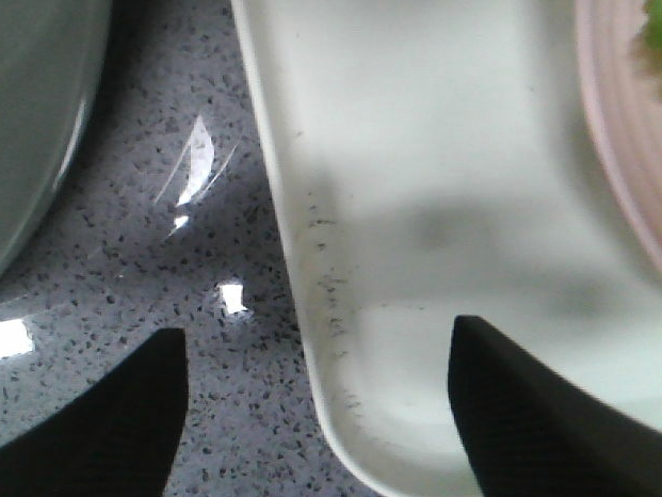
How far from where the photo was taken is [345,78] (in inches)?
5.53

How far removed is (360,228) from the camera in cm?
15.0

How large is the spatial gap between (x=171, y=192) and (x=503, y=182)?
0.094 meters

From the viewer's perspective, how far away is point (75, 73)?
0.127 meters

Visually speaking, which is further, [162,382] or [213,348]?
[213,348]

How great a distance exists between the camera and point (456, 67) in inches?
5.40

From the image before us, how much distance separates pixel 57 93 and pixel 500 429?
12.6 cm

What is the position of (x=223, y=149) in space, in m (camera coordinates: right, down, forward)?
(-0.031, -0.028, 0.148)

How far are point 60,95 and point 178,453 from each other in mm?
115

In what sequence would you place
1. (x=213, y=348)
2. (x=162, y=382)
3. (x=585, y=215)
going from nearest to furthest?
(x=162, y=382), (x=585, y=215), (x=213, y=348)

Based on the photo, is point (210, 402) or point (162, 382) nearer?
point (162, 382)

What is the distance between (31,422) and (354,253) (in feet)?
0.398

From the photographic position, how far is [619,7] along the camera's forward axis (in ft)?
0.405

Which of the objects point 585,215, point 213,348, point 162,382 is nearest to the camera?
point 162,382

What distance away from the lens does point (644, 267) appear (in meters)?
0.145

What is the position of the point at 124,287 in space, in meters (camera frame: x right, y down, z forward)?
(-0.064, 0.012, 0.161)

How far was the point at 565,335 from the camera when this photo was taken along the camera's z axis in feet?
0.492

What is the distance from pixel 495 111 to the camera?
0.455ft

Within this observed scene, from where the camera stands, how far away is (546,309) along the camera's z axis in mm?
149

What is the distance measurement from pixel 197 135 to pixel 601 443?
12.0 cm

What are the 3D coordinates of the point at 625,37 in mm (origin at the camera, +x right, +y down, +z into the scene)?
(70, -50, 125)

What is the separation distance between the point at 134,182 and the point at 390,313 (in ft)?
0.277
